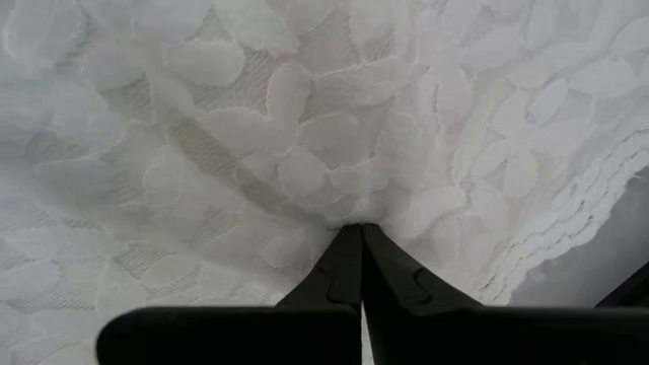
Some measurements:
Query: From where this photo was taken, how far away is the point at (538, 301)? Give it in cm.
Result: 15.0 centimeters
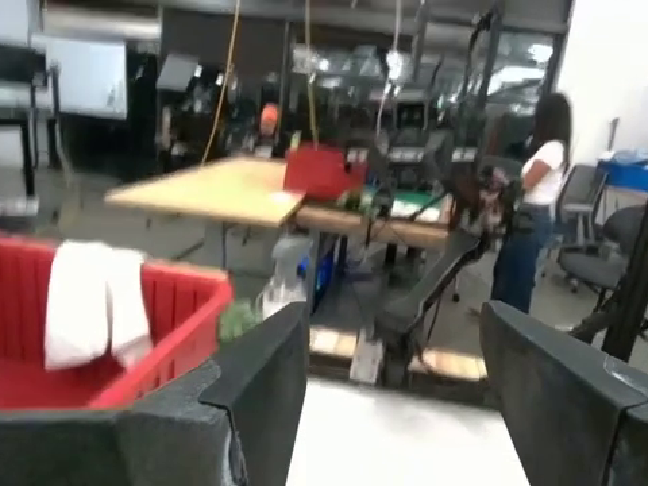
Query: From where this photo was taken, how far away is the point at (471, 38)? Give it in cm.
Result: 402.3 centimeters
